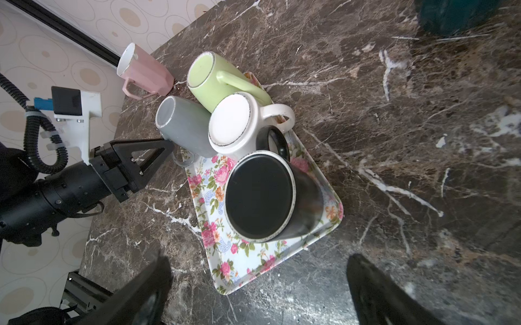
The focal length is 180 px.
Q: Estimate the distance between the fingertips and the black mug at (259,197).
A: Approximately 0.075 meters.
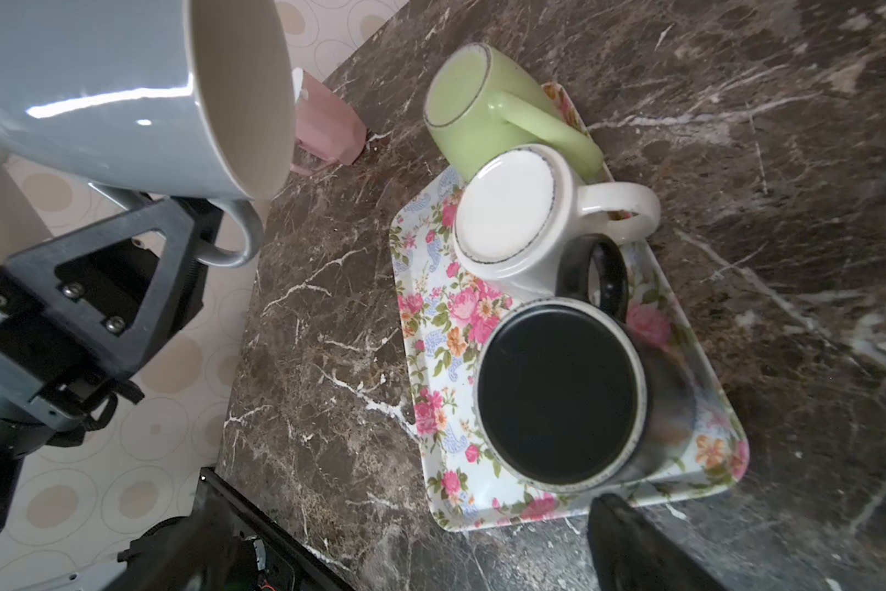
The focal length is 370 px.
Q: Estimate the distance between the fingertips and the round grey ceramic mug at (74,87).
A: Approximately 0.154 meters.
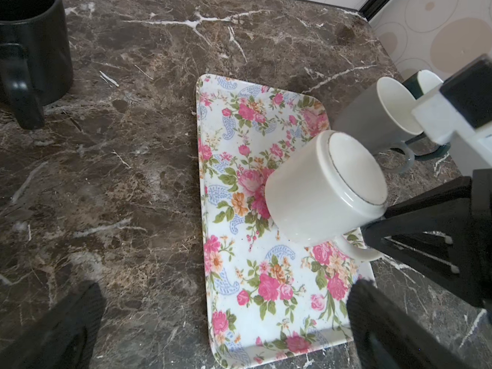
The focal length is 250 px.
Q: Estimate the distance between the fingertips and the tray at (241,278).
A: Approximately 0.177 meters.
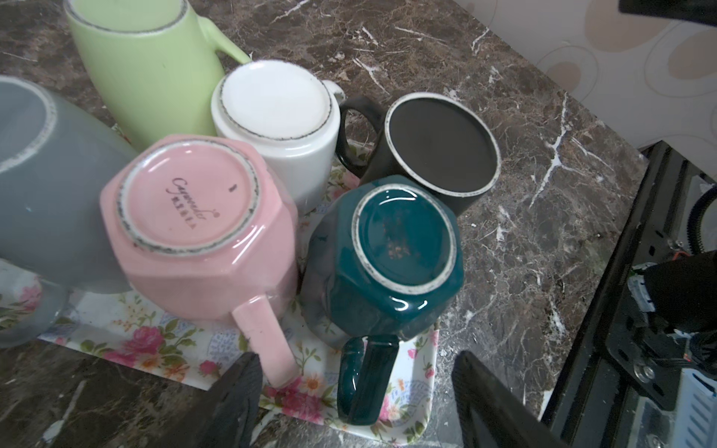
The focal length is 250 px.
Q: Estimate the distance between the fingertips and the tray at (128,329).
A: Approximately 0.165 meters.
